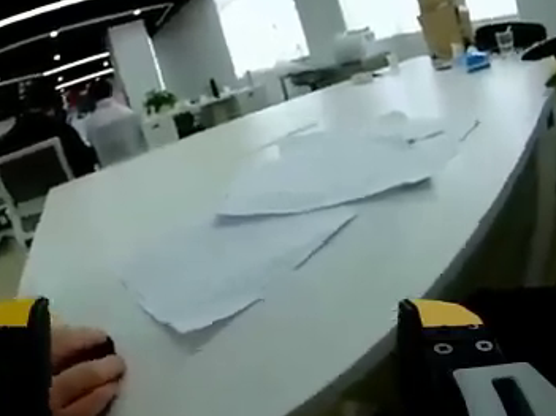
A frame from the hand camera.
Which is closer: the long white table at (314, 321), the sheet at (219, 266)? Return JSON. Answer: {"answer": "long white table"}
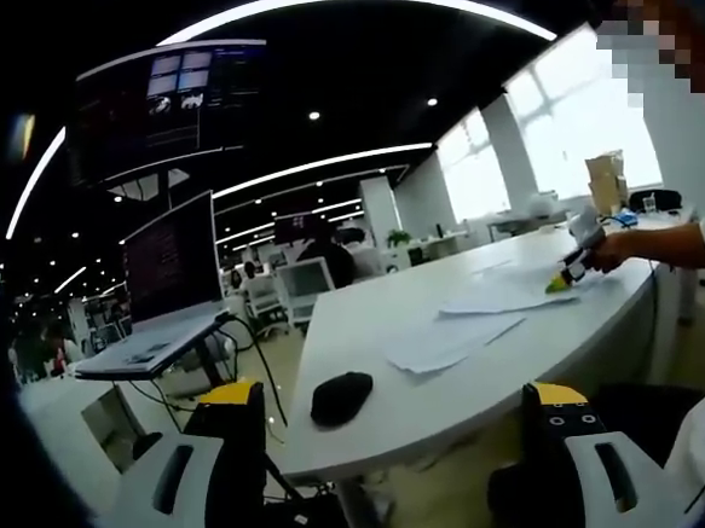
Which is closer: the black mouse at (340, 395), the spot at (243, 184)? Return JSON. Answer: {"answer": "black mouse at (340, 395)"}
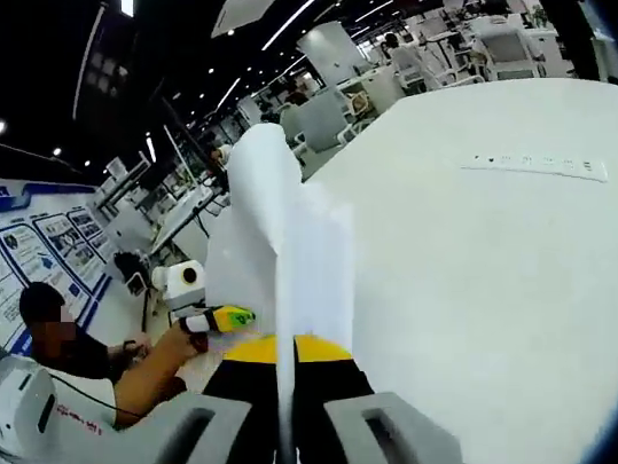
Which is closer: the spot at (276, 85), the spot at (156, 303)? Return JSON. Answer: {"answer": "spot at (156, 303)"}
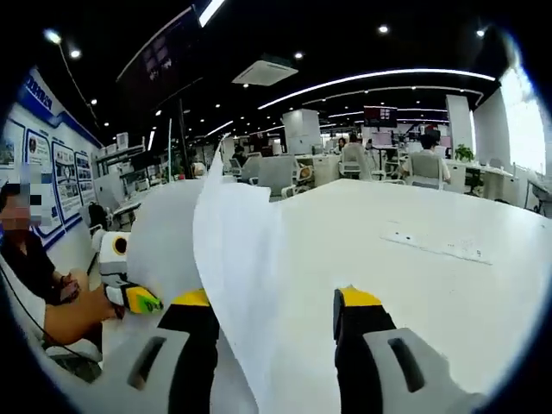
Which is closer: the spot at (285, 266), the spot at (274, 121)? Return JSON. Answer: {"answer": "spot at (285, 266)"}
